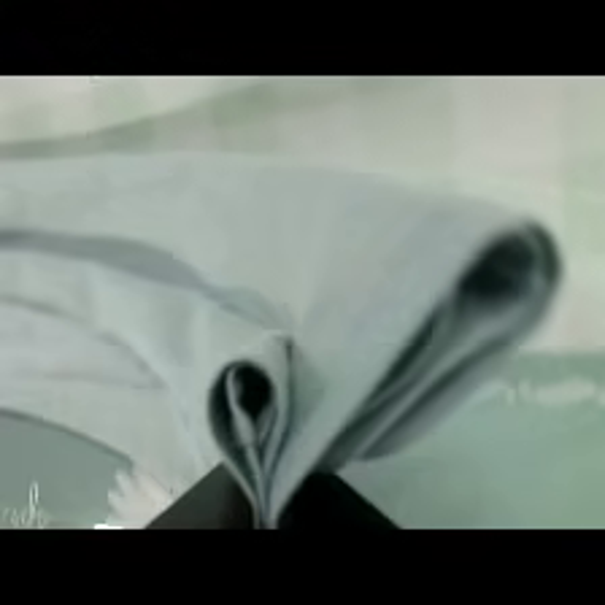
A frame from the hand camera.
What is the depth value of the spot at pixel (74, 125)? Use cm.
37.5
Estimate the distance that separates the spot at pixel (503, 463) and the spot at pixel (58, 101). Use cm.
32.3
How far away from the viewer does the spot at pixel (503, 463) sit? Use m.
0.282
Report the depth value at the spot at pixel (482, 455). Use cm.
28.7
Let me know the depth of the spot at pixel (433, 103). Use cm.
26.2
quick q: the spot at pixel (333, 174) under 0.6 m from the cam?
yep
